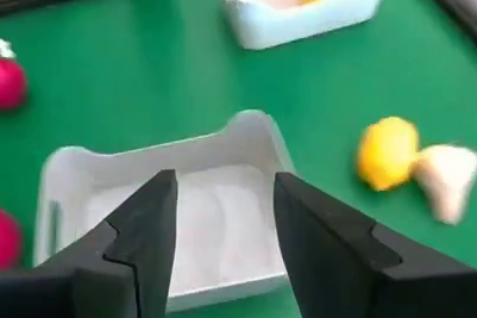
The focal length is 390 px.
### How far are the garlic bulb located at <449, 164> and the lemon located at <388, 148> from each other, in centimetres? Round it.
approximately 5 cm

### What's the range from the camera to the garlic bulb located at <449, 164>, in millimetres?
approximately 321 mm

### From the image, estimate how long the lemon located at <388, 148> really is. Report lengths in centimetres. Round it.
approximately 7 cm

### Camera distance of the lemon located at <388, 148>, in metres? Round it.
approximately 0.34 m

